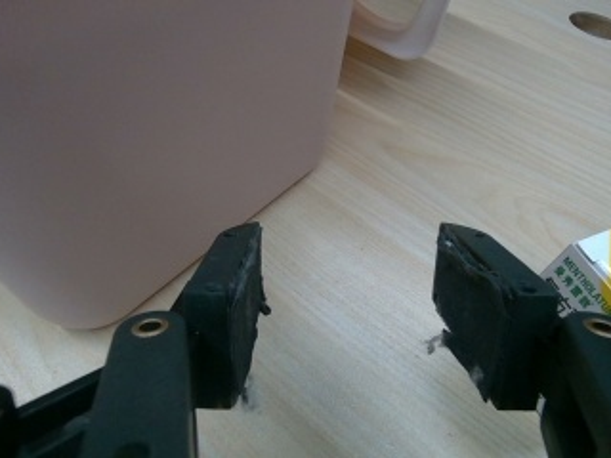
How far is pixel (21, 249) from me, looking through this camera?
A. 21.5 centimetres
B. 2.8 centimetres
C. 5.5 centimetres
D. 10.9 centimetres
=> D
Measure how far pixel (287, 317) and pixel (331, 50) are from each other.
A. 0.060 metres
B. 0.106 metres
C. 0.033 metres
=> B
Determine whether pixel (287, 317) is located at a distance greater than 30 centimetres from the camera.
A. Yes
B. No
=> B
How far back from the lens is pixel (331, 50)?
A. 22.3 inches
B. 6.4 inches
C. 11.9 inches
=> B
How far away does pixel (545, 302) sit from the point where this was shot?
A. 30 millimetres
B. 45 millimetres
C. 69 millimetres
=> C
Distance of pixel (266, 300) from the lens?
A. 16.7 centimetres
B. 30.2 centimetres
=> A
